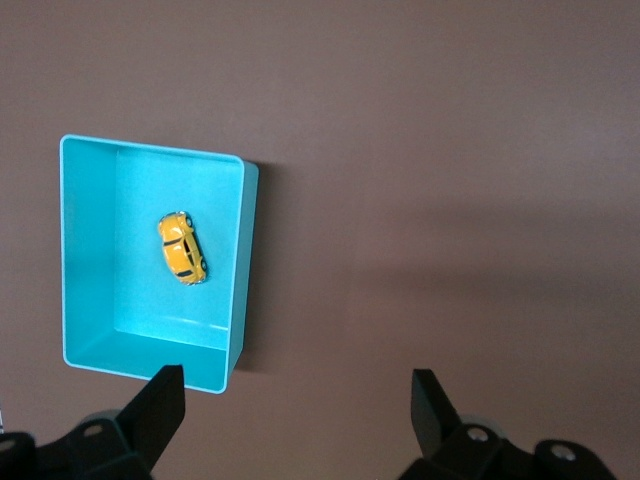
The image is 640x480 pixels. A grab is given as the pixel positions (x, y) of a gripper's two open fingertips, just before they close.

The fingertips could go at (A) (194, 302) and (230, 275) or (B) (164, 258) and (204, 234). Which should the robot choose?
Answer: B

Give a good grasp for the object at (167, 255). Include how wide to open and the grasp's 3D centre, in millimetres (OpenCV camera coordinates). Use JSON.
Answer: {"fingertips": [[161, 259], [209, 237]], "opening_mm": 86, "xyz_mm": [-211, 7, 591]}

